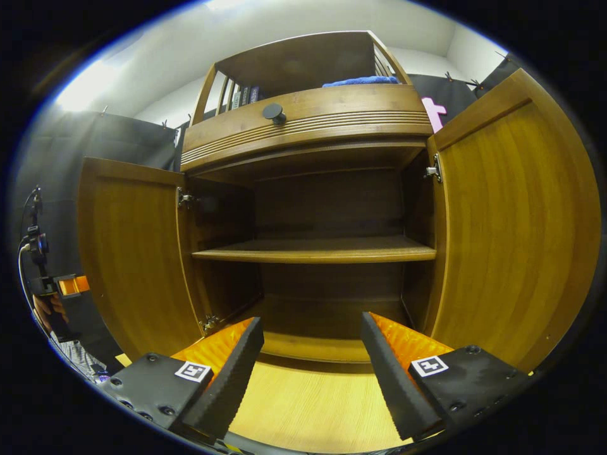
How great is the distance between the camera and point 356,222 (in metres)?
0.707

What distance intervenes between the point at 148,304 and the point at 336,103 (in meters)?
0.590

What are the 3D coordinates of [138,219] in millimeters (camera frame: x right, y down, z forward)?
(-335, -21, 307)

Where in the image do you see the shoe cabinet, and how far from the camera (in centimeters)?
(312, 208), 75.1 centimeters

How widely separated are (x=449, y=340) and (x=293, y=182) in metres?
0.734

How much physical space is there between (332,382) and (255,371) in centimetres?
22.0

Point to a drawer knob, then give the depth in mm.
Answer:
(274, 112), 307 mm

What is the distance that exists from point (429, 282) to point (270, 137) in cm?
44.9

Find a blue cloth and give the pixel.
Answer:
(360, 81)

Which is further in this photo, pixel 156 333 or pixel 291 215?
pixel 291 215

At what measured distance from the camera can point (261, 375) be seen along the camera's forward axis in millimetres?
409

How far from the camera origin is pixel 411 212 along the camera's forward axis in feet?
1.628

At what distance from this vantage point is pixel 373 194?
68.1cm

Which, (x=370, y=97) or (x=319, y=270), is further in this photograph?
(x=319, y=270)

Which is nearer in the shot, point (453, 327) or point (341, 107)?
point (453, 327)

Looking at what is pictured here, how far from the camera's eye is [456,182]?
216mm

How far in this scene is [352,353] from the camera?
0.399 metres

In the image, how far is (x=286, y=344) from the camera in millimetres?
469

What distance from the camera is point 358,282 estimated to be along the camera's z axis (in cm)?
72.2

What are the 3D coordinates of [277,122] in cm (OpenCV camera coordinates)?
(-4.9, -22.5, 33.4)
